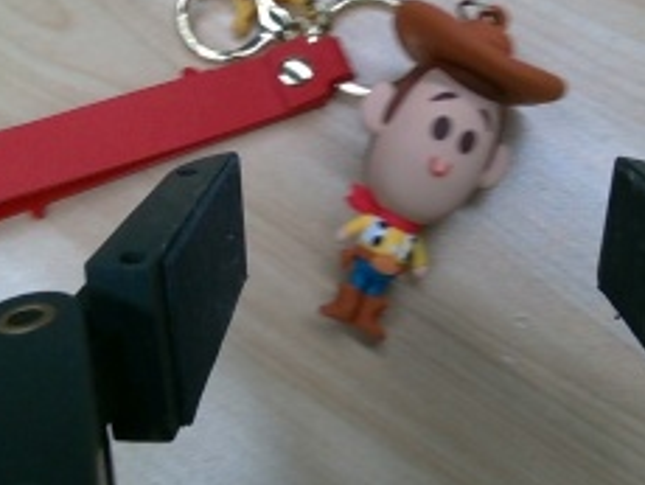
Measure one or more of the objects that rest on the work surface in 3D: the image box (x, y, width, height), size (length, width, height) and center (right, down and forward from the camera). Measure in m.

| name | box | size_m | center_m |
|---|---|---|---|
| cowboy figure keychain | [320, 0, 244, 342] | [0.084, 0.037, 0.028] | [0.022, -0.023, 0.132] |

